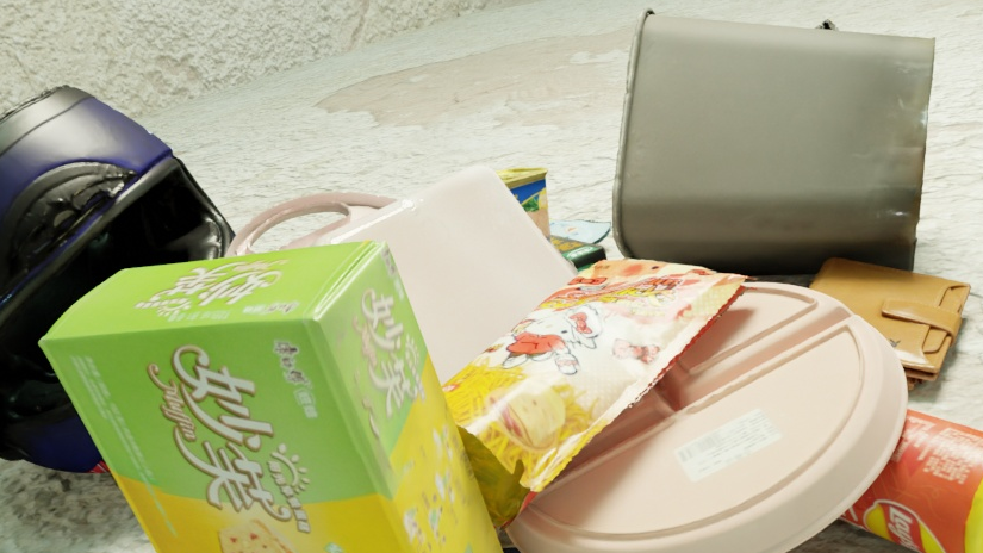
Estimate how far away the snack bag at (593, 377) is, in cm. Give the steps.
Endpoints: (490, 516), (742, 275)
Physical size ~ 19.3 cm
Size in pixels = sqrt((742 - 490)**2 + (516 - 275)**2) = 349 px
Focal length ~ 1090 px
Distance from the camera = focal length * physical size / size in pixels = 1090 * 19.3 / 349 = 60.3 cm
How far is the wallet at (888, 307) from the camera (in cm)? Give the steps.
Endpoints: (808, 286), (961, 324)
Physical size ~ 10.9 cm
Size in pixels = sqrt((961 - 808)**2 + (324 - 286)**2) = 158 px
Distance from the camera = focal length * physical size / size in pixels = 1090 * 10.9 / 158 = 75.2 cm
